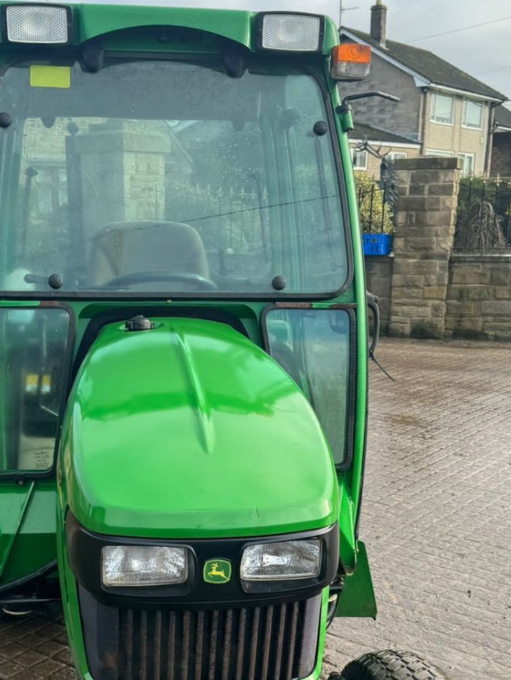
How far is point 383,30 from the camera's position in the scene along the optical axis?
135 feet

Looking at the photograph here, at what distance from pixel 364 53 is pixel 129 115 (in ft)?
2.93

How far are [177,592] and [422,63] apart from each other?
134 feet

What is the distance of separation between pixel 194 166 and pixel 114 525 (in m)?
1.84

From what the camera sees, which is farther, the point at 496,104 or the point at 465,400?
the point at 496,104

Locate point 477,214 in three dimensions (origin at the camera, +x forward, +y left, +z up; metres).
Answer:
(14.58, -3.33, 1.86)

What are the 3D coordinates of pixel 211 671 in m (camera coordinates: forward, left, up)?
(2.33, 0.11, -0.85)

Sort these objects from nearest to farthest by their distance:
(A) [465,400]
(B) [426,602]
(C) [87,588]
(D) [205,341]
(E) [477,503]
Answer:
(C) [87,588], (D) [205,341], (B) [426,602], (E) [477,503], (A) [465,400]

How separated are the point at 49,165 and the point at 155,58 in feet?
1.84

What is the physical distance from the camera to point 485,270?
14.0 metres

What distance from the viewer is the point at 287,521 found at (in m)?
2.29

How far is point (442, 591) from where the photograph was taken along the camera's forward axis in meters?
5.18

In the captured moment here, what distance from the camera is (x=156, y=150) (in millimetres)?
3708

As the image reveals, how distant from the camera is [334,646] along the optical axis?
4420 mm

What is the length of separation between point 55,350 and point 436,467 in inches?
190

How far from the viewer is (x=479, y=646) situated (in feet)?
14.9

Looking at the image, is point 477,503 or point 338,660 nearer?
point 338,660

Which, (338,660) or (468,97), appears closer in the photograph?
(338,660)

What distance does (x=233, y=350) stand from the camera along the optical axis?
10.0 feet

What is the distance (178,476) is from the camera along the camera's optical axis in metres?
2.32

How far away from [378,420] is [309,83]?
19.5 feet

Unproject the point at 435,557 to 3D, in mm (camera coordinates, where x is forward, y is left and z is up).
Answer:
(5673, -1101, -1336)

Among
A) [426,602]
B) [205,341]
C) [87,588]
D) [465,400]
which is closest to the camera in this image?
[87,588]
